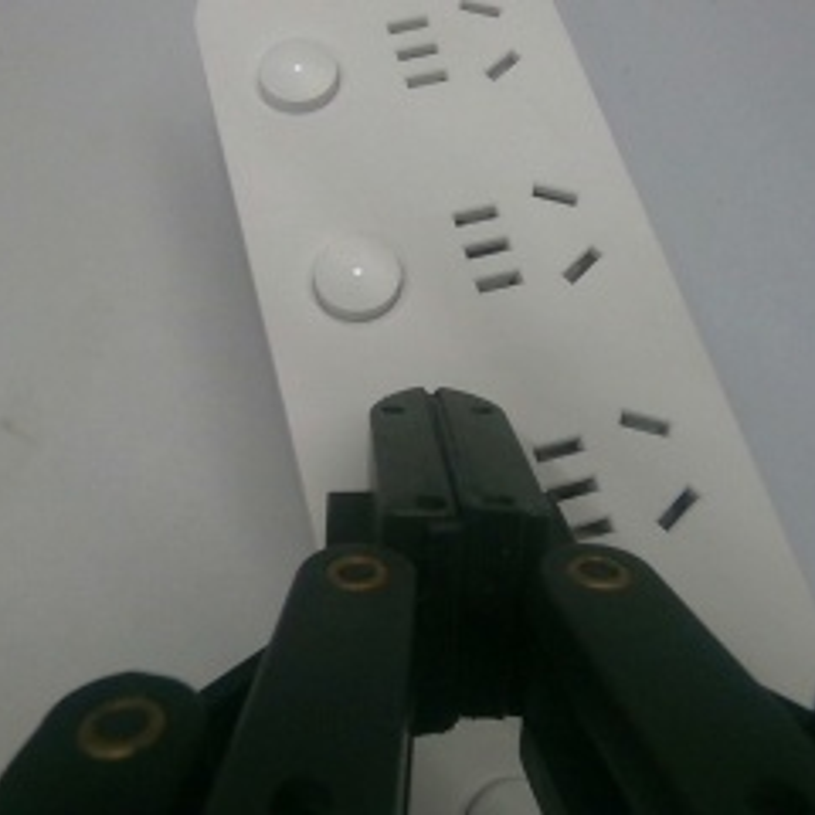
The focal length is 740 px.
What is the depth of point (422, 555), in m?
0.073
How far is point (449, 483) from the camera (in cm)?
7.8
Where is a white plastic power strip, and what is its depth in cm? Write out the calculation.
Location: (456, 259)
Edge pixels: (295, 441), (672, 279)
Size in pixels = √((672 − 295)² + (441 − 279)²) = 410 px
True size ≈ 6.6 cm
Depth = focal length × true size ÷ size in pixels = 740 × 6.6 ÷ 410 = 11.9 cm
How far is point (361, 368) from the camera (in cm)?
11.5
